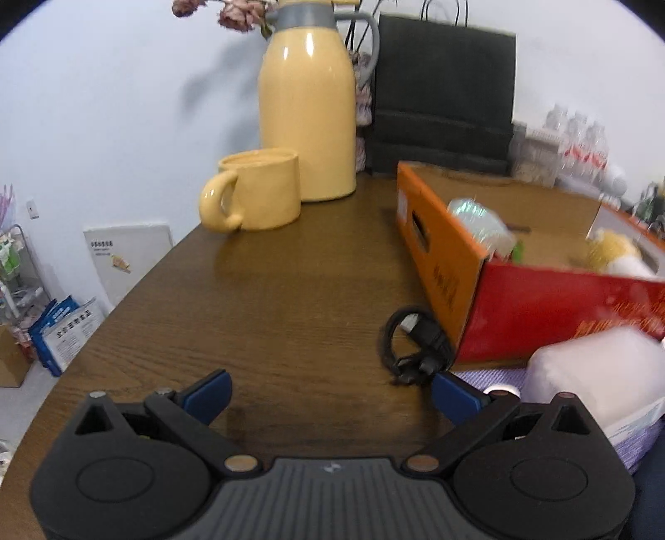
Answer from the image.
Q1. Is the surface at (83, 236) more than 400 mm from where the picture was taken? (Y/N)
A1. Y

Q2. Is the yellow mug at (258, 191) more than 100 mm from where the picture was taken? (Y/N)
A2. Y

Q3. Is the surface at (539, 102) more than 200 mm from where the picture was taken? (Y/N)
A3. Y

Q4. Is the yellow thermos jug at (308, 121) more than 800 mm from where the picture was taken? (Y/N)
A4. N

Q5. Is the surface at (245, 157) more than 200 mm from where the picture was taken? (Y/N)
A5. Y

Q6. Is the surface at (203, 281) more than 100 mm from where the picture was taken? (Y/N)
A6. Y

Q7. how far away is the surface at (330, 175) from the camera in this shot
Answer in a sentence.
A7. The surface at (330, 175) is at a depth of 392 mm.

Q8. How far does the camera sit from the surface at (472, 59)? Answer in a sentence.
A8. The surface at (472, 59) has a depth from the camera of 374 mm.

